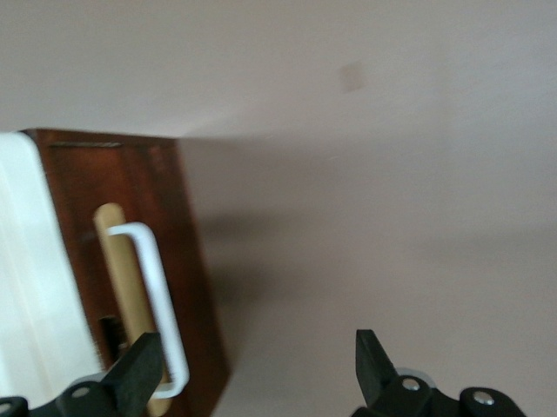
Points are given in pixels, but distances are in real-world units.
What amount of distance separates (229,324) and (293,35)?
0.384 meters

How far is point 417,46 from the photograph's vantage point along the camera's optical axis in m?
0.362

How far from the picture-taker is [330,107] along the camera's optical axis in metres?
0.392

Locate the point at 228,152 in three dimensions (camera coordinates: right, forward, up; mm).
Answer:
(-66, 426, 77)

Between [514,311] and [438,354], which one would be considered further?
[438,354]

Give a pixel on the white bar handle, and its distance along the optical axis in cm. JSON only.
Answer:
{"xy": [157, 304], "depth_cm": 30.2}

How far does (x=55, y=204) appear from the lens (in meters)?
0.248

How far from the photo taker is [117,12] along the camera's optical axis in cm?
41.7

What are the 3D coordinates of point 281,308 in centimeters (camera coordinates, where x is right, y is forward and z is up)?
(0.1, 45.6, -13.0)

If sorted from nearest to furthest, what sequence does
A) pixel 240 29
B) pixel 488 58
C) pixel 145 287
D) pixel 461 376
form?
pixel 145 287, pixel 488 58, pixel 240 29, pixel 461 376

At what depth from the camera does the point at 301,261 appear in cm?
43.6

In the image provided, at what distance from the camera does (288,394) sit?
48.1cm

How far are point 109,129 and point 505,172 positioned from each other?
1.606ft

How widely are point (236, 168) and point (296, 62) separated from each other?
5.67 inches

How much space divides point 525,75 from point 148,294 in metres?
0.436

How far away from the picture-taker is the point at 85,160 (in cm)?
28.1

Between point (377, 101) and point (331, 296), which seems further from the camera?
point (331, 296)

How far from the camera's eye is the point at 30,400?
21.7 centimetres
